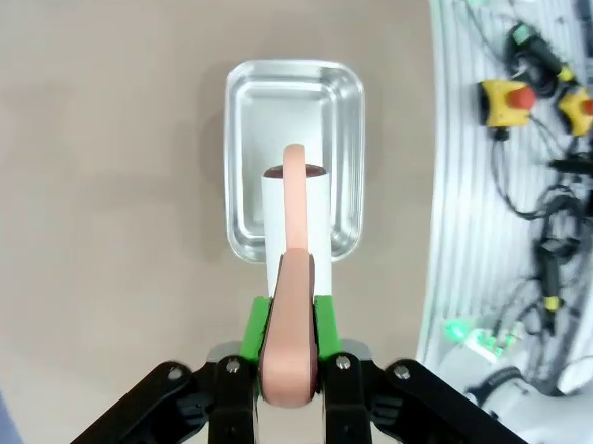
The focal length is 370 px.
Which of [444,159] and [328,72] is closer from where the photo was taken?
[328,72]

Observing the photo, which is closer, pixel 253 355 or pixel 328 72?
pixel 253 355

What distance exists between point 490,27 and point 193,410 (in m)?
0.73

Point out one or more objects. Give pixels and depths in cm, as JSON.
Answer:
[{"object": "pan", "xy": [257, 124], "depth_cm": 36.5}, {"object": "roller", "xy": [297, 227], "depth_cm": 18.6}]

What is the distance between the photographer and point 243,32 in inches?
13.54

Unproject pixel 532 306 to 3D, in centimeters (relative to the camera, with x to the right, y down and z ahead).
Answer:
(48.4, 17.3, 63.1)

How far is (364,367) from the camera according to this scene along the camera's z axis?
107 mm

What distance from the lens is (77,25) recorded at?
0.30m

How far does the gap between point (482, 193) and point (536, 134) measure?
7.47 inches

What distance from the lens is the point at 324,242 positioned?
0.22 m

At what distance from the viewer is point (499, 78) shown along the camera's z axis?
0.57 meters

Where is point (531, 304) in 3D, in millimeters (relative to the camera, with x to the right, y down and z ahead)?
(483, 170, 633)

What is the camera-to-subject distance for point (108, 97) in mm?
328

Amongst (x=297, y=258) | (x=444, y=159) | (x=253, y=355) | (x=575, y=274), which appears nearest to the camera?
(x=253, y=355)

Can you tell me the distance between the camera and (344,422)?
0.270 feet

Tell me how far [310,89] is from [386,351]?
1.093ft

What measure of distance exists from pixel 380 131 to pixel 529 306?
0.52m

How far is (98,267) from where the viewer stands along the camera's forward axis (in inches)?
14.05
